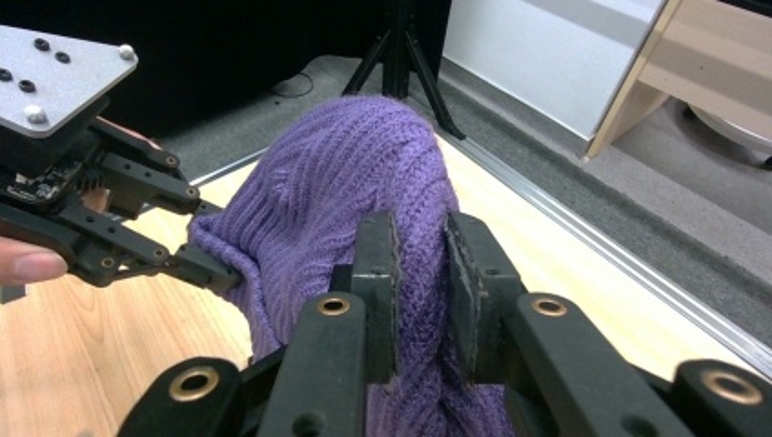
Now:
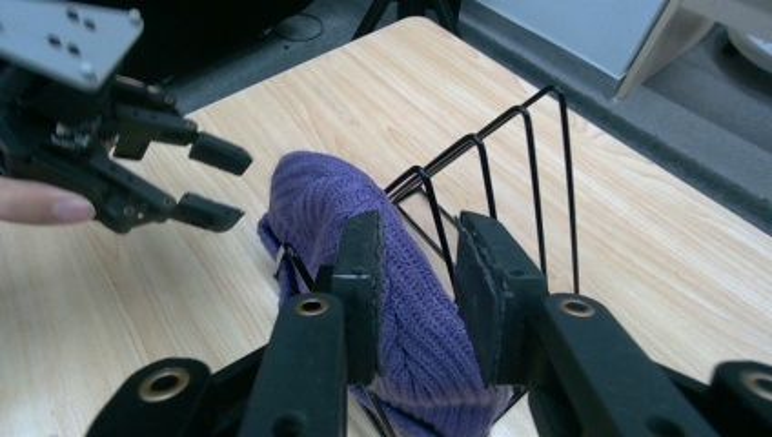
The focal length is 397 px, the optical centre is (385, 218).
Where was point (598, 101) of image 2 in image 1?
[570, 159]
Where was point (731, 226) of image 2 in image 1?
[659, 313]
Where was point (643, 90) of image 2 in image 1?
[612, 149]
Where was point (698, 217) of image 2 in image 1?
[631, 304]
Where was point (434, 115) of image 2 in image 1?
hidden
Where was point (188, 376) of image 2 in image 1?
on the gripper
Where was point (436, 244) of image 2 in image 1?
hidden
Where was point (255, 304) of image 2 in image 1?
hidden
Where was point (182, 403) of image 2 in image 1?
on the gripper
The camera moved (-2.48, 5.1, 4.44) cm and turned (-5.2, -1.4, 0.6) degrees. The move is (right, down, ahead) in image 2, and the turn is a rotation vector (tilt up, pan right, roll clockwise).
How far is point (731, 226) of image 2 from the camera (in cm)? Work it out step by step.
Same point in image 1: (659, 313)
Lens distortion: small
Corrected for the turn = (659, 313) rotated by (5.2, 1.4, -0.6) degrees = (669, 274)
Disparity in x = 669 - 731 = -62 px
Pixels from centre = 669 - 385 = 284 px
Depth = (focal length * move right - pixels from centre * move ahead) / disparity = (397 * (-2.48) - 284 * 4.44) / (-62) = (-984.56 - 1260.96) / (-62) = -2245.52 / (-62) = 36.2 cm
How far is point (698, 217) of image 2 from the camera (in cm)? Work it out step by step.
Same point in image 1: (631, 304)
Lens distortion: small
Corrected for the turn = (631, 304) rotated by (5.2, 1.4, -0.6) degrees = (641, 265)
Disparity in x = 641 - 698 = -57 px
Pixels from centre = 641 - 385 = 256 px
Depth = (focal length * move right - pixels from centre * move ahead) / disparity = (397 * (-2.48) - 256 * 4.44) / (-57) = (-984.56 - 1136.64) / (-57) = -2121.2 / (-57) = 37.2 cm
